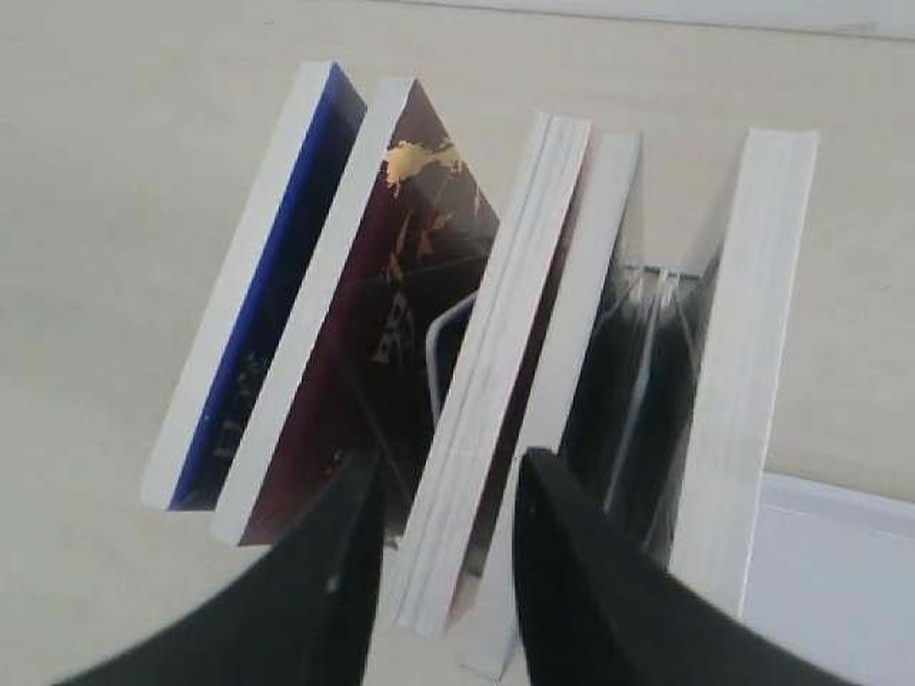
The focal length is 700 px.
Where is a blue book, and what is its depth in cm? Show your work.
Position in the image: (293, 189)
Endpoints: (171, 510), (340, 69)
Size in the image = √((340 − 171)² + (510 − 69)²) = 472 px
Real size ≈ 14.1 cm
Depth = focal length × real size / size in the image = 700 × 14.1 / 472 = 20.9 cm
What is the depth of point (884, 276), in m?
0.37
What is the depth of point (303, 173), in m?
0.22
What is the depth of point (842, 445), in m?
0.35
